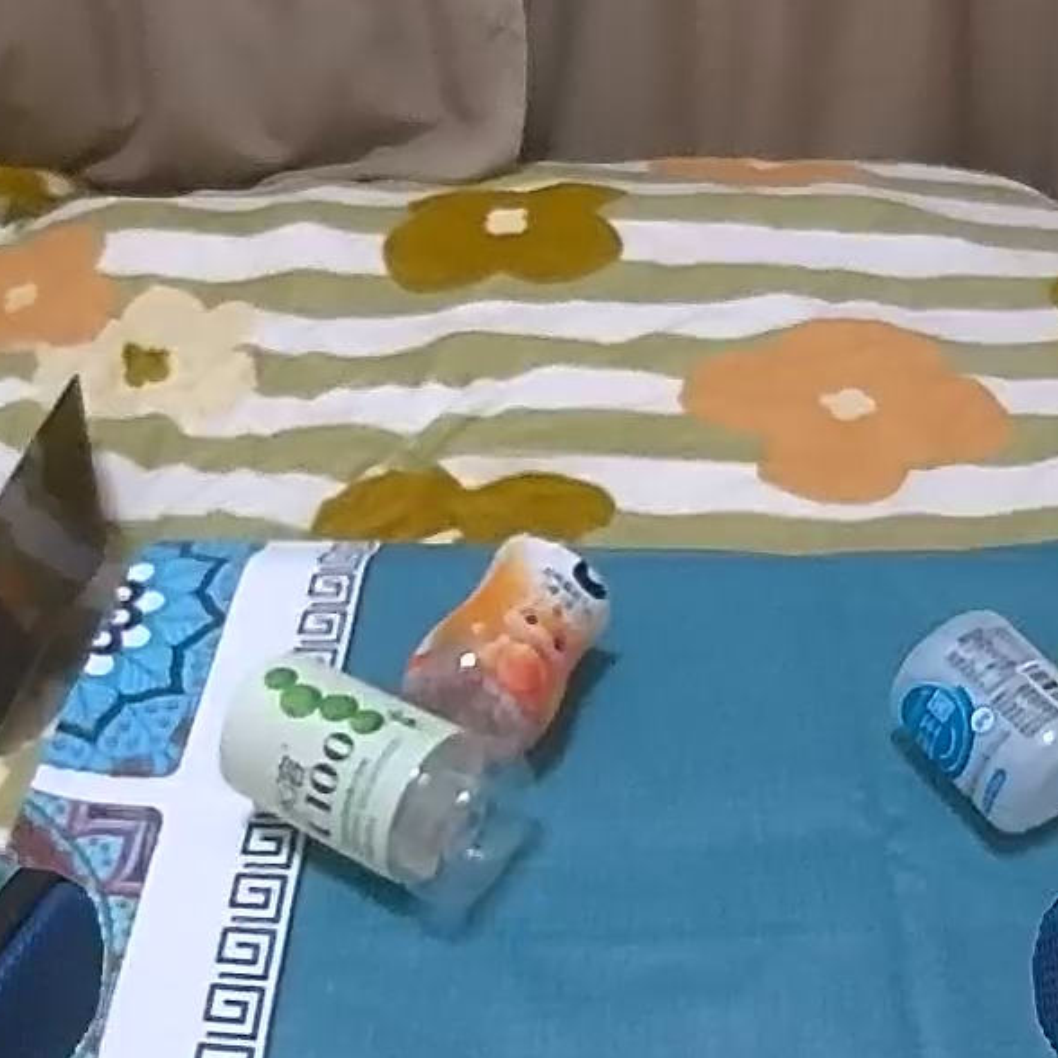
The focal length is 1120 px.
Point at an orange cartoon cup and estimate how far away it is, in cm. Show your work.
Pixel: (511, 645)
Opposite edges: (461, 605), (570, 681)
Apparent size = √((570 − 461)² + (681 − 605)²) = 133 px
Physical size ≈ 5.2 cm
Depth = focal length × physical size ÷ apparent size = 1120 × 5.2 ÷ 133 = 43.8 cm
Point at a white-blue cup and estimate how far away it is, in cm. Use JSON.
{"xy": [997, 726], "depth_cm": 39.1}
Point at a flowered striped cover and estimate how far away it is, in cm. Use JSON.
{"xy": [403, 348], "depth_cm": 105.5}
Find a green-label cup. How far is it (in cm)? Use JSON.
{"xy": [367, 789], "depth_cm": 37.4}
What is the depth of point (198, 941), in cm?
38.5
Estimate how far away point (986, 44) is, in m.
1.412
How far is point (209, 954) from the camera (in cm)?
38.2
